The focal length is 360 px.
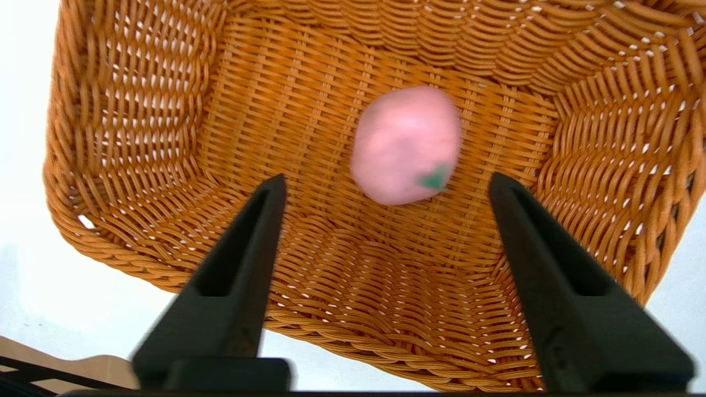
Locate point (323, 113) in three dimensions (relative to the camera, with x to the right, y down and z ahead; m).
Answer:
(-0.021, -0.060, 0.245)

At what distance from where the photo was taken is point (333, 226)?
0.246m

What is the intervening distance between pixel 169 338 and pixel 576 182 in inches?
7.93

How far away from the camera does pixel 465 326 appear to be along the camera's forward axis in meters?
0.192

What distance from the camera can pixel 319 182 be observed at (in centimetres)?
25.0

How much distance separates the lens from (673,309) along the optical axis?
23.7 centimetres

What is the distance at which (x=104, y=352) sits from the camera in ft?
0.970

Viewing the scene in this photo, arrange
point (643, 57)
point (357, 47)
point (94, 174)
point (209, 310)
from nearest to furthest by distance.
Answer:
point (209, 310), point (643, 57), point (94, 174), point (357, 47)

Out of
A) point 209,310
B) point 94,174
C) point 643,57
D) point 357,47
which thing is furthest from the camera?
point 357,47

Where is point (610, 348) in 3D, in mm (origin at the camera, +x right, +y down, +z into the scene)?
(51, 29, 70)

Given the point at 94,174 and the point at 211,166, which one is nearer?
the point at 94,174

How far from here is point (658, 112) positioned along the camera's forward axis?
0.154 meters

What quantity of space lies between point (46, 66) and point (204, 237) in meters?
0.220

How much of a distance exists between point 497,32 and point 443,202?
10.5 cm

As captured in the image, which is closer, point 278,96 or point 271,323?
point 271,323

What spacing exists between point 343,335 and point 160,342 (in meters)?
0.104

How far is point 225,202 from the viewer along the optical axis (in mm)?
241

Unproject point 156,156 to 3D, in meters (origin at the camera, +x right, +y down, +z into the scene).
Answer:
(-0.126, -0.028, 0.227)

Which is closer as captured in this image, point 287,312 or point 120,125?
point 287,312

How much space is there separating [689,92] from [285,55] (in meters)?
0.216

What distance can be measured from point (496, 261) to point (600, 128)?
10.0 centimetres

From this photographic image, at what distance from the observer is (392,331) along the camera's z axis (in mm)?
176

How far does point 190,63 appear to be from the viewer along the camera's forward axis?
0.232 metres
